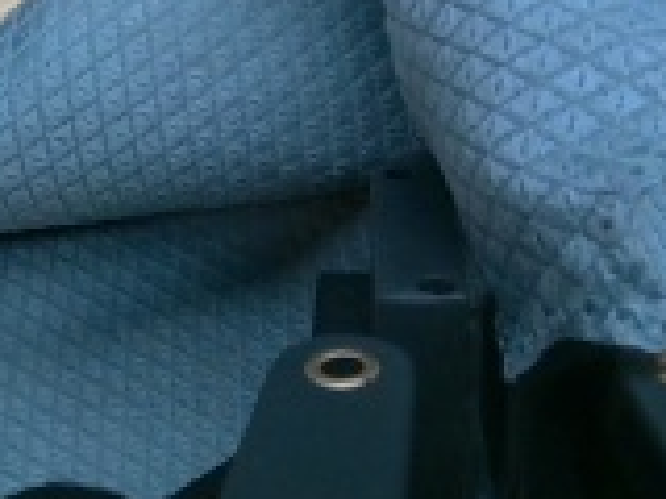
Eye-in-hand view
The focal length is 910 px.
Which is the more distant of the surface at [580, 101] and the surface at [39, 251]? surface at [39, 251]
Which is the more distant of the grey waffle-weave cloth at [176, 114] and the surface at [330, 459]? grey waffle-weave cloth at [176, 114]
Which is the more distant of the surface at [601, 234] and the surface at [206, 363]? surface at [206, 363]
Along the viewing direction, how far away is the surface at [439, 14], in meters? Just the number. 0.085
